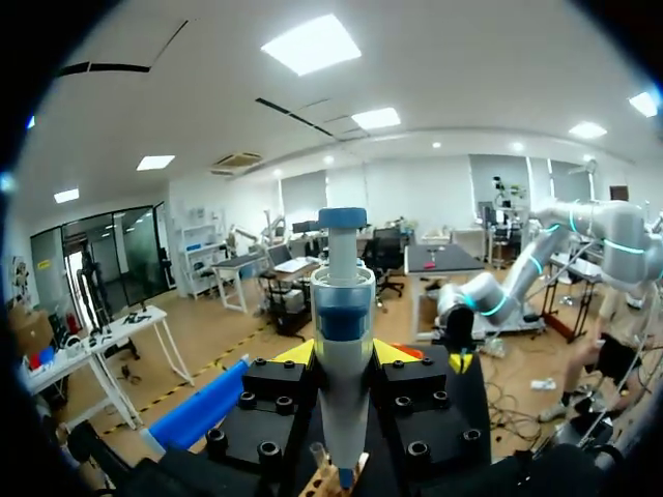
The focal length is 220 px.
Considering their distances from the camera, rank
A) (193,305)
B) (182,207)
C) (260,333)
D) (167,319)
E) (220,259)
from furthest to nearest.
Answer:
1. (220,259)
2. (182,207)
3. (193,305)
4. (167,319)
5. (260,333)

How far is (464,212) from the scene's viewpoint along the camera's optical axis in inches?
176.26

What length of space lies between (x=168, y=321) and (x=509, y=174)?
755.2 cm

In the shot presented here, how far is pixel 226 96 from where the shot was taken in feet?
4.894

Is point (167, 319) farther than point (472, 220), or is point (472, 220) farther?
point (472, 220)

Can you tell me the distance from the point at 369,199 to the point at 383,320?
355.4 centimetres

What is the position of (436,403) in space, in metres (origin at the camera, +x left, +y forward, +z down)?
(-0.035, 0.063, 0.053)

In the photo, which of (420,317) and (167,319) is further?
(167,319)

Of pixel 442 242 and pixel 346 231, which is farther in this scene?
pixel 442 242

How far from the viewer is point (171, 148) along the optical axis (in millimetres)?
2115

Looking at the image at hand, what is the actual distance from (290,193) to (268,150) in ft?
8.384

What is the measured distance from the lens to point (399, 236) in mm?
3410

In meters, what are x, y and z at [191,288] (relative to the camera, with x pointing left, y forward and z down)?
(3.111, 3.715, 0.600)

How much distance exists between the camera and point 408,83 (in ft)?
5.531

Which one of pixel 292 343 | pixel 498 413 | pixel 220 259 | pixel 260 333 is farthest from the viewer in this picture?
pixel 220 259

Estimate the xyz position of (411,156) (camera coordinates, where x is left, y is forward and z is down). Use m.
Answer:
(-1.625, 4.616, -2.414)

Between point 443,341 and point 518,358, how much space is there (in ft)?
5.612

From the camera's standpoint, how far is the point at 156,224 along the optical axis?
159.04 inches

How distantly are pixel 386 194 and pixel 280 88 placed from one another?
3.839 metres

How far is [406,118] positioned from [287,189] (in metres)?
4.272

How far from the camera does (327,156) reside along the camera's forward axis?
4.258 metres

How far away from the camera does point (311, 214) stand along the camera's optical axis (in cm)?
599.9

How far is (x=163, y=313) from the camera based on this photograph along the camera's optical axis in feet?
4.226
